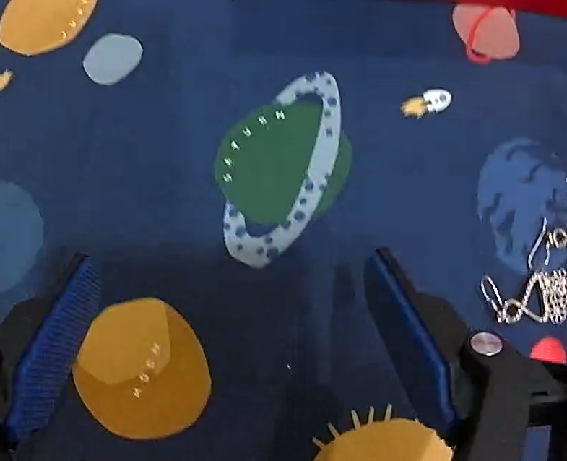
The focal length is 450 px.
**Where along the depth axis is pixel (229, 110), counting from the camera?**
157 mm

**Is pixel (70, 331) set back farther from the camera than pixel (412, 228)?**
No

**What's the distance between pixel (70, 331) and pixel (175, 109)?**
93 mm

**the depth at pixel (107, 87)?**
156 mm

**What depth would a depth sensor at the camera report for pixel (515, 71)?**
168 mm

